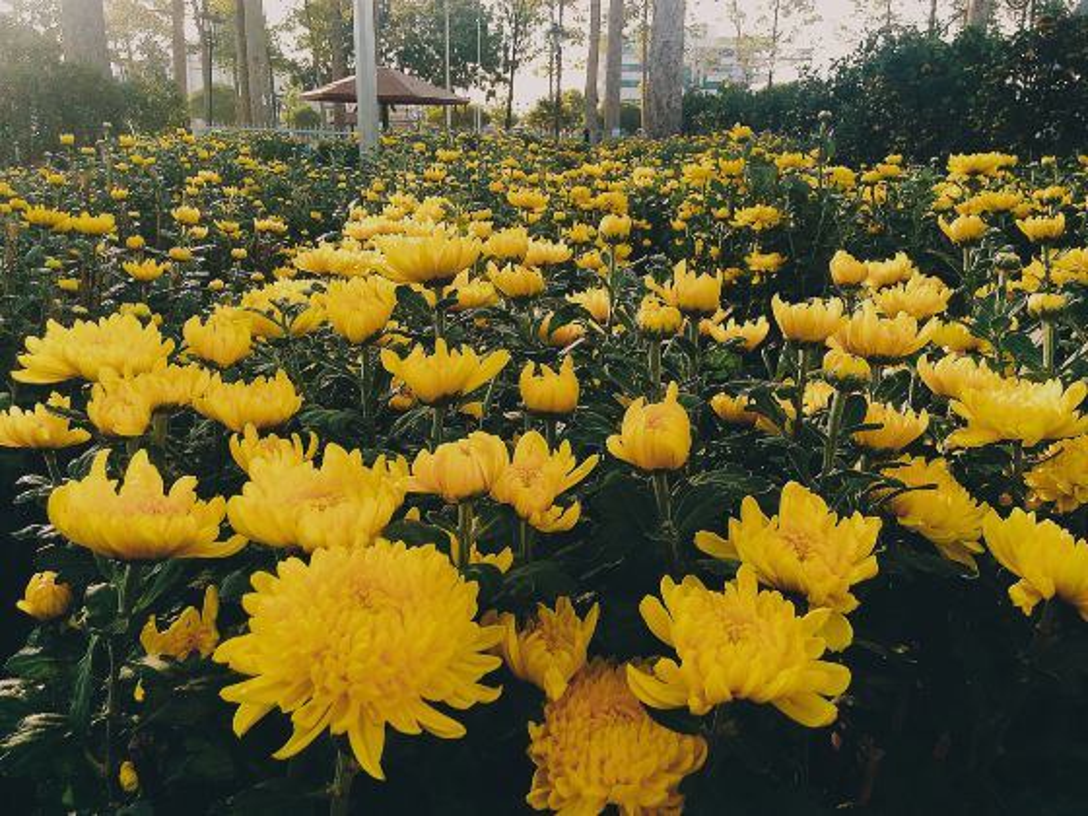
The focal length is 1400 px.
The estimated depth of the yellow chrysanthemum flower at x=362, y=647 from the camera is 60.5 centimeters.
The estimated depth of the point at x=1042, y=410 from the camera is 65.3 centimeters.
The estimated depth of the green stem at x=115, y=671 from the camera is 63.7 centimeters.
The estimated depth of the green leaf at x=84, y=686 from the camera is 63.2 centimeters.
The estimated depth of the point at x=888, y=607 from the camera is 64.9 centimeters.
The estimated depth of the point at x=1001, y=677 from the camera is 64.1 centimeters.
